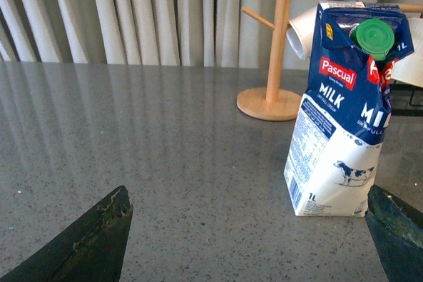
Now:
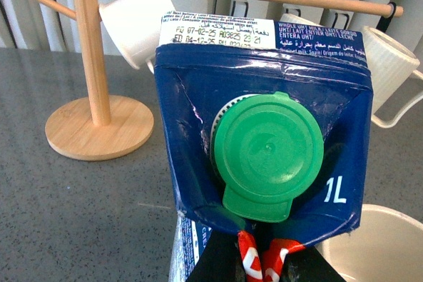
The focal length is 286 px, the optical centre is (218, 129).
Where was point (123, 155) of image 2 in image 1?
[294, 118]
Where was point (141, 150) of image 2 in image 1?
hidden
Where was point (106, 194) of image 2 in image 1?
hidden
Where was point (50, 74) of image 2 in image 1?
[214, 79]
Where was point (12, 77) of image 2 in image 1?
[192, 81]
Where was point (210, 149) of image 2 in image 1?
moved
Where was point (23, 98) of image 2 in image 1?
[208, 91]
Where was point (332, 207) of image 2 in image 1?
on the gripper
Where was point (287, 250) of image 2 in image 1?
on the gripper
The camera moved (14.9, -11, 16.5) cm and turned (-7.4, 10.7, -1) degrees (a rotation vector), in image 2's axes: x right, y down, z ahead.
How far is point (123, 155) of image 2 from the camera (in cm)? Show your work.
Same point in image 1: (294, 118)
Lens distortion: small
Corrected for the turn = (294, 118) rotated by (7.4, -10.7, 1) degrees = (240, 82)
Disparity in x = 240 - 123 = 117 px
Pixels from centre = 240 - 218 = 22 px
Depth = (focal length * move right - pixels from centre * move ahead) / disparity = (286 * 14.9 - 22 * 16.5) / 117 = (4261.4 - 363) / 117 = 3898.4 / 117 = 33.3 cm
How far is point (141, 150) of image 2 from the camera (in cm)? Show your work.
Same point in image 1: hidden, so can't triangulate
Depth ~ 34.5 cm
